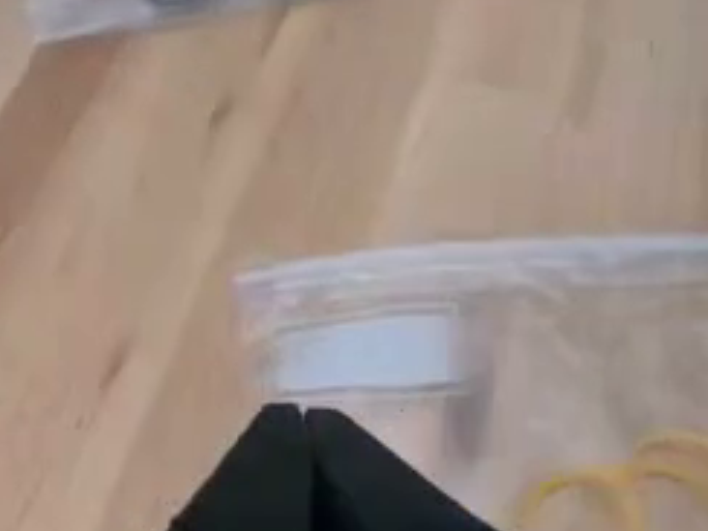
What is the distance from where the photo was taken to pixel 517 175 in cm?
29.2

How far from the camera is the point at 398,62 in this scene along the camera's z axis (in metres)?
0.314

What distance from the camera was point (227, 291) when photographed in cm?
27.1

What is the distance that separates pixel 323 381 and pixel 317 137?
0.083 m

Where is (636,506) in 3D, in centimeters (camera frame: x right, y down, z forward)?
(6.9, 6.0, 24.2)

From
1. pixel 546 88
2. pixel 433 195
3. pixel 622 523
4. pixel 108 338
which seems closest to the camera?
pixel 622 523

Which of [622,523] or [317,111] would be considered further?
[317,111]

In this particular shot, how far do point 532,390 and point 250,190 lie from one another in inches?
4.01

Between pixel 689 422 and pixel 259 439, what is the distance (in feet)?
0.613

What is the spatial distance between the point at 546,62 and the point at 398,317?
10.4 cm

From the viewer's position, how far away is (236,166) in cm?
29.4

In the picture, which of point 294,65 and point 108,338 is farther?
point 294,65

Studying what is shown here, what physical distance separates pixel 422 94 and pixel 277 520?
0.809 ft

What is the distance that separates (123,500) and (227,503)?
0.175 m

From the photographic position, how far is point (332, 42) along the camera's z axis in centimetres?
31.9

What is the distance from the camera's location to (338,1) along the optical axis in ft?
1.076

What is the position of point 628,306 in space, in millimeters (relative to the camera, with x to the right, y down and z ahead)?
(74, 11, 270)

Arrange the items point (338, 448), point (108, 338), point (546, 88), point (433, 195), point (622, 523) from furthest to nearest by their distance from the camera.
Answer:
point (546, 88)
point (433, 195)
point (108, 338)
point (622, 523)
point (338, 448)

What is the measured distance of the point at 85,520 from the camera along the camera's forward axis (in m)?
0.237

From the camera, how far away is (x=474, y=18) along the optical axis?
0.323m

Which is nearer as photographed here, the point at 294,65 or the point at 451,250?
the point at 451,250

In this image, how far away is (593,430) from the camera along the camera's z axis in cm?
25.2

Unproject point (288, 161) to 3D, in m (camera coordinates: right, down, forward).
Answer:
(-0.021, -0.032, 0.295)
